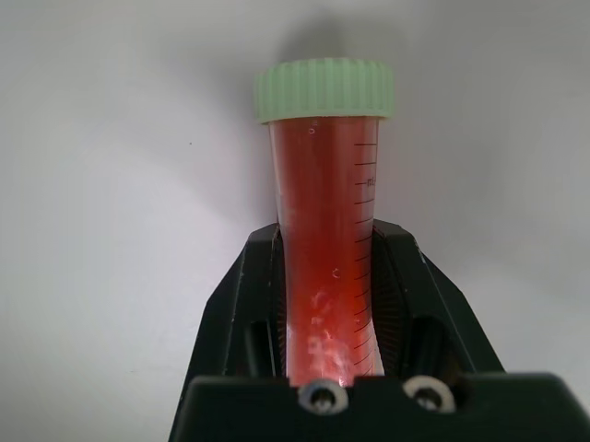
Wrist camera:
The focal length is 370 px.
The spot at pixel column 112, row 147 is how far from the camera (cm)? I'd say 10.2 cm.
The spot at pixel column 180, row 26 or the spot at pixel column 125, row 315: which one is nearer the camera? the spot at pixel column 180, row 26
How far from the camera would you say the spot at pixel column 151, row 68 is (cm)? Roughly 9.6 cm from the viewpoint.
Is the gap between the camera and the spot at pixel column 289, row 116 smaller than 10 cm? (yes/no) Yes.
depth from camera for the spot at pixel column 218, row 320
Use cm. Somewhere near 6.5 cm.
How far into the scene is the spot at pixel column 552, row 247, counting from the camera (cm)? Close to 10.5 cm.
Tell me how far it is between the spot at pixel column 151, row 68 and the spot at pixel column 180, row 26. Use cm. Around 1.3 cm, point to point.
